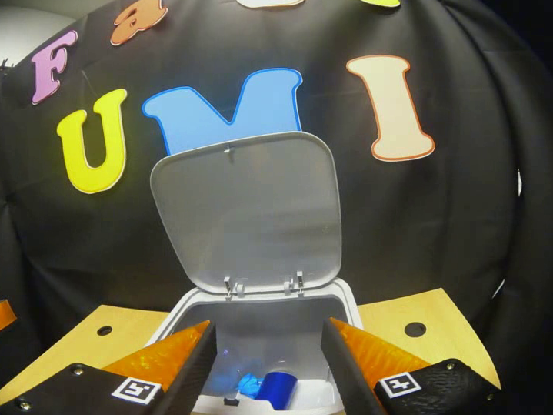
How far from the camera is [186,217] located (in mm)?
258

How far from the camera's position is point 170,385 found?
0.07 meters

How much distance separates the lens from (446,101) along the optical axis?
458 millimetres

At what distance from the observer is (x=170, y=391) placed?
62mm

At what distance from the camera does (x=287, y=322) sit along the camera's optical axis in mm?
306

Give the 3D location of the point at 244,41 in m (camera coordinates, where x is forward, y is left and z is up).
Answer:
(0.442, 0.067, 0.433)

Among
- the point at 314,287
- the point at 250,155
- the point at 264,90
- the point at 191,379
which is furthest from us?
the point at 264,90

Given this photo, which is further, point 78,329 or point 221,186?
point 78,329

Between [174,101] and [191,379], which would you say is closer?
[191,379]

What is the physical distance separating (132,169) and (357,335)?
59.4cm

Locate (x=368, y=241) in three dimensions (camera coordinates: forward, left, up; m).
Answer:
(0.563, -0.224, -0.091)

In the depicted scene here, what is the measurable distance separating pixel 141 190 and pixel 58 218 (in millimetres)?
384

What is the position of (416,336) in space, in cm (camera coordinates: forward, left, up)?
(42.2, -32.4, -32.4)

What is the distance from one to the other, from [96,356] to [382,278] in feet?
2.61

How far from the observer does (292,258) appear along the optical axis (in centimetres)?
27.9

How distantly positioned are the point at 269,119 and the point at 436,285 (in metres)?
0.68

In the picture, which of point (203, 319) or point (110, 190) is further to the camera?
point (110, 190)

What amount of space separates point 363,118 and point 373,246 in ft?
1.12

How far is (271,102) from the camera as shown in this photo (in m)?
0.48

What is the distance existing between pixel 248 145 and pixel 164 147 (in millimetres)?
369

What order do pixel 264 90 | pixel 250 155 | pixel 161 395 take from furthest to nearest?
pixel 264 90
pixel 250 155
pixel 161 395

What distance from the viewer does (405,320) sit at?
1.605 ft

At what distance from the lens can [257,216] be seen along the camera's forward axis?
0.850ft
